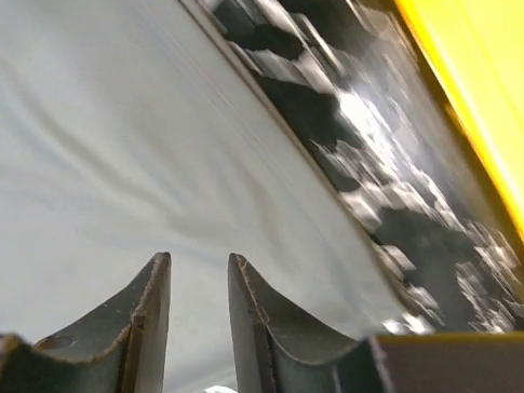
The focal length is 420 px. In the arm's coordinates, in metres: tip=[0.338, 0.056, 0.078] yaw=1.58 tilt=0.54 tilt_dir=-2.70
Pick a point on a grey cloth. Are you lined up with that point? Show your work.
Grey cloth: pixel (55, 132)
Going straight down, the gripper lands at: (234, 197)
Error right in the image ≈ -0.096 m
Error up in the image ≈ 0.029 m
Image right, in the arm's axes = (cos(yaw), sin(yaw)) = (cos(1.58), sin(1.58)) = (-0.009, 1.000)
Image up, in the arm's axes = (-sin(yaw), cos(yaw)) = (-1.000, -0.009)
Move = error right × image right + error up × image up = -0.096 × (-0.009, 1.000) + 0.029 × (-1.000, -0.009) = (-0.028, -0.096) m
Target = tip + move = (0.338, 0.056) + (-0.028, -0.096) = (0.310, -0.040) m
Distance to move = √((-0.028)² + (-0.096)²) = 0.100 m
Lined up (within 0.02 m)? 0.100 ≥ 0.02, so no
